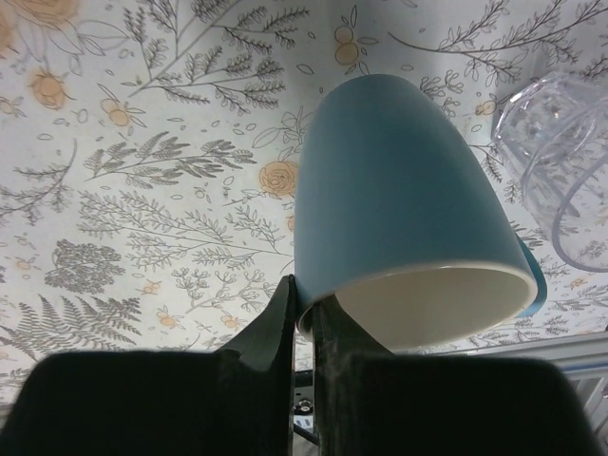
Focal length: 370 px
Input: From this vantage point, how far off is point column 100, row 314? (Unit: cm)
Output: 33.3
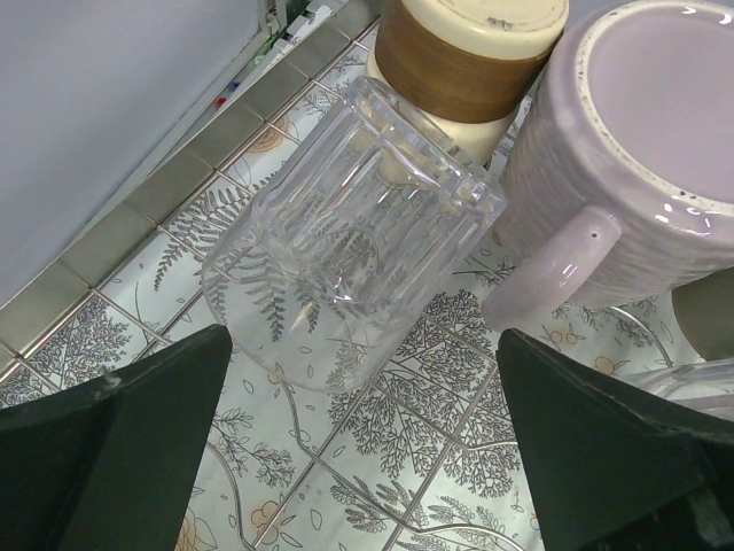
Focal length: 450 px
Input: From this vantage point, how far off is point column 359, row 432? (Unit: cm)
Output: 22.3
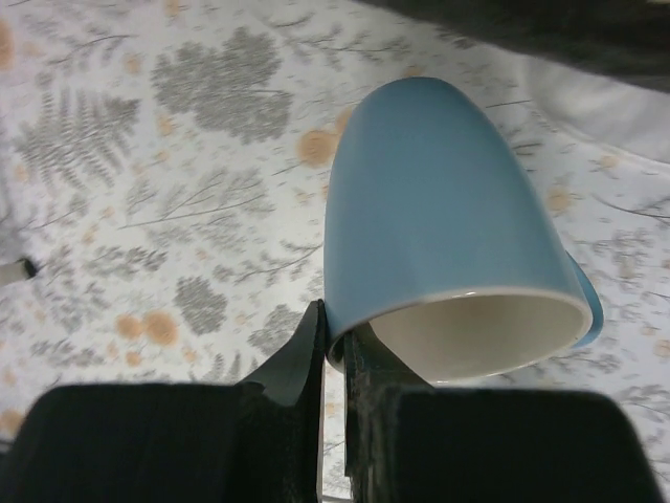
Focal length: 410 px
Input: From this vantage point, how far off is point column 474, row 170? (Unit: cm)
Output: 11.8
